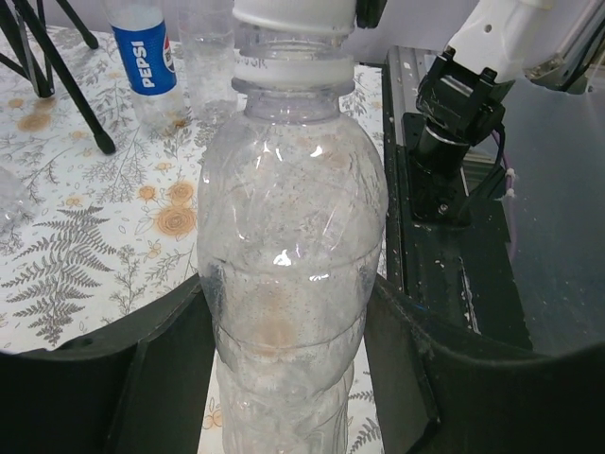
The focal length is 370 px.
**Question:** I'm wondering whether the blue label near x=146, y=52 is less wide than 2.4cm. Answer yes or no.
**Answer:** No.

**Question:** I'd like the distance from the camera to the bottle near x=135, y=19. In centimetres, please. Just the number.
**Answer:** 37.1

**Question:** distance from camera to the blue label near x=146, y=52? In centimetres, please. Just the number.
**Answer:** 39.4

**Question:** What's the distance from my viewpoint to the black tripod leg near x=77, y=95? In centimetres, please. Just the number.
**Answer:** 41.7

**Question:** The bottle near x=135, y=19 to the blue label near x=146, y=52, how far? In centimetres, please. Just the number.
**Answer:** 3.3

